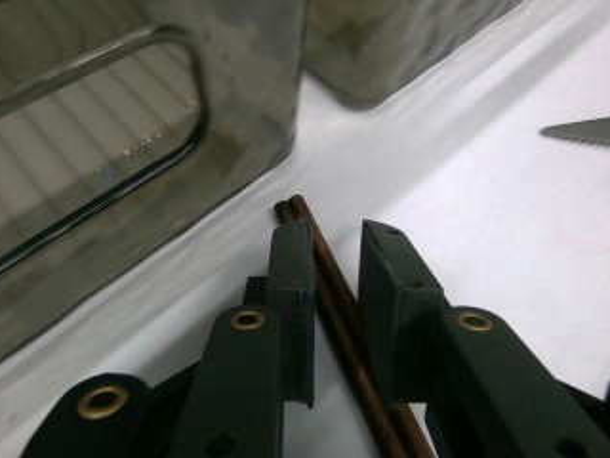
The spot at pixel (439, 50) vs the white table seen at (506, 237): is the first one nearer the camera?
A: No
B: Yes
A
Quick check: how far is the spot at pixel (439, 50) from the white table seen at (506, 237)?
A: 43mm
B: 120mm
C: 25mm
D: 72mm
D
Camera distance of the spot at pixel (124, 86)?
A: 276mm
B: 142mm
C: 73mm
B
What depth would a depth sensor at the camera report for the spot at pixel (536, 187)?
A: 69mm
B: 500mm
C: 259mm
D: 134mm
D
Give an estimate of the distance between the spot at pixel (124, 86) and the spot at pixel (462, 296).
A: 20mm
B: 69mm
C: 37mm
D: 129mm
D
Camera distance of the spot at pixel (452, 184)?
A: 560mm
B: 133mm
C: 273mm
B
